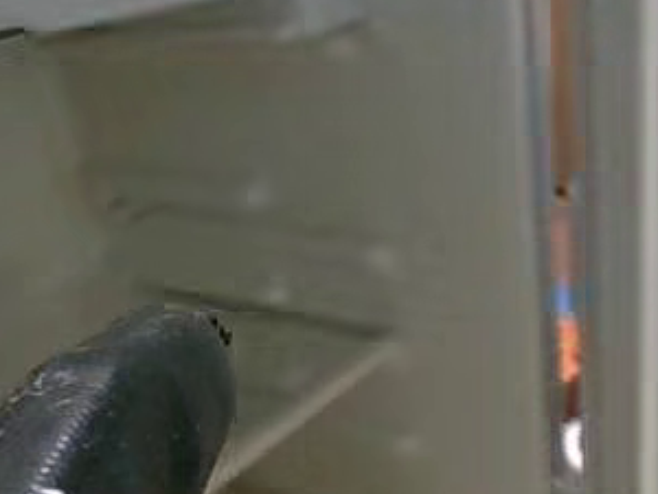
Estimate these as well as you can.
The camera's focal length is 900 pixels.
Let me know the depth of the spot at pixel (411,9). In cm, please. Measured from the camera, the spot at pixel (411,9) is 41.4 centimetres away.
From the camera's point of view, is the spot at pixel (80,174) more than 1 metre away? No.
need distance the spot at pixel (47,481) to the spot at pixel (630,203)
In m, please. The distance of the spot at pixel (47,481) from the spot at pixel (630,203) is about 0.346 metres.
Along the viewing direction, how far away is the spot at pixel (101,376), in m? The camera is separated from the spot at pixel (101,376) by 0.080 metres.
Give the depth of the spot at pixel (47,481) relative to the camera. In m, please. Measured from the camera, the spot at pixel (47,481) is 0.067 metres away.
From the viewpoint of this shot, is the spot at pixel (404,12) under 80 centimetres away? Yes.
